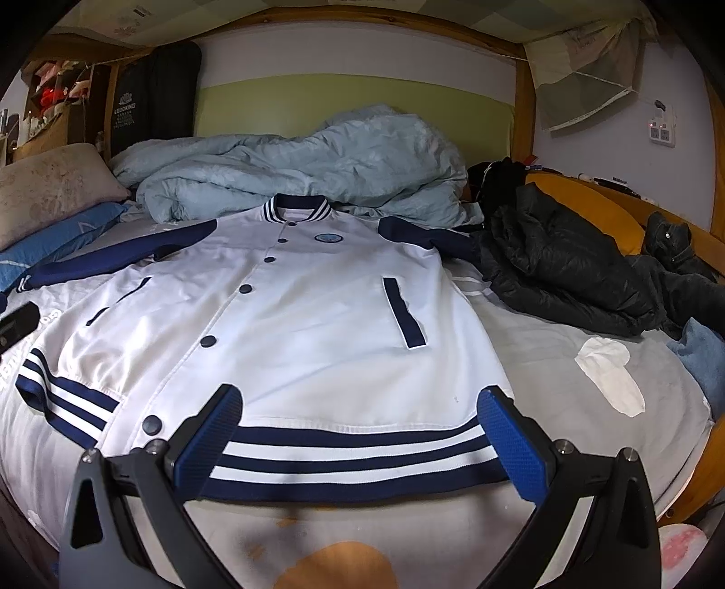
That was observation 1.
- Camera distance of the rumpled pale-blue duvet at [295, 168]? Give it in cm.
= 74.5
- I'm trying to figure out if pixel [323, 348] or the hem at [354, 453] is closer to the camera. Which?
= hem at [354, 453]
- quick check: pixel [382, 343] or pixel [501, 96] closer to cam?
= pixel [382, 343]
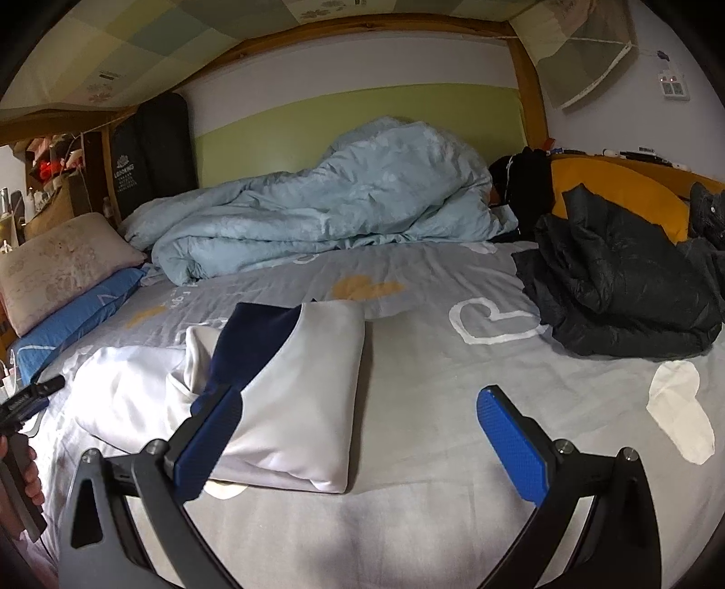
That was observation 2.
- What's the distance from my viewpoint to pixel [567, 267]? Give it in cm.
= 22.9
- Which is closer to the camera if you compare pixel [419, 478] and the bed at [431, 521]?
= bed at [431, 521]
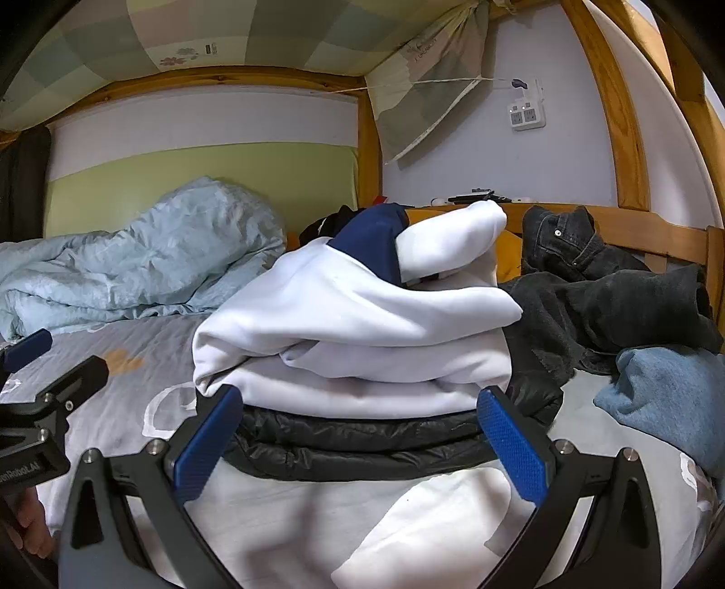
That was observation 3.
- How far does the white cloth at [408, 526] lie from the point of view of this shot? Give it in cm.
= 11.2
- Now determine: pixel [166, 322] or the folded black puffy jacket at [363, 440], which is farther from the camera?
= pixel [166, 322]
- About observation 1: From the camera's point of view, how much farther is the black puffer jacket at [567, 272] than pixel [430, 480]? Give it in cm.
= 12.5
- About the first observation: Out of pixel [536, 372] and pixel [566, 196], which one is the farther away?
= pixel [566, 196]
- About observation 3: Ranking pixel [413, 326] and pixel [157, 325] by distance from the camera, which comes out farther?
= pixel [157, 325]
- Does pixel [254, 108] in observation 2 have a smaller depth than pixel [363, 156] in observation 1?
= No.
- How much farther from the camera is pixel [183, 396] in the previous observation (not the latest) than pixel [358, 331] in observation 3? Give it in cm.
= 5.7
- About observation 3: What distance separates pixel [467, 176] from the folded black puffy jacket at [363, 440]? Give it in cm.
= 80.2
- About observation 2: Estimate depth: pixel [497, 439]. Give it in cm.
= 8.8
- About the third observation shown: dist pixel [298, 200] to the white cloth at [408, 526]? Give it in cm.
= 110.5
